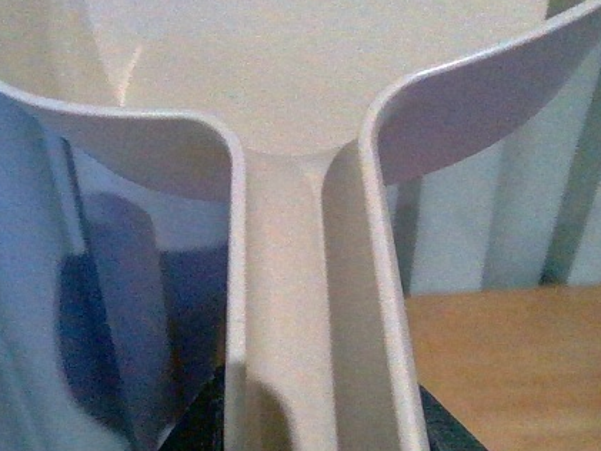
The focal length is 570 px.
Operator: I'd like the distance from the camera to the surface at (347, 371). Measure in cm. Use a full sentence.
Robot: The distance from the camera to the surface at (347, 371) is 9.2cm.
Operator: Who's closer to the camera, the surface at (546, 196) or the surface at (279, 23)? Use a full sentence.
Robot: For the surface at (546, 196) versus the surface at (279, 23), closer to the camera is the surface at (279, 23).
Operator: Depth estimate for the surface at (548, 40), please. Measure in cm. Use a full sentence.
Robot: The camera is separated from the surface at (548, 40) by 10.9cm.
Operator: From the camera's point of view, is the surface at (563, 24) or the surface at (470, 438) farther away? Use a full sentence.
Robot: Between the surface at (563, 24) and the surface at (470, 438), the one that lies farther from the camera is the surface at (563, 24).
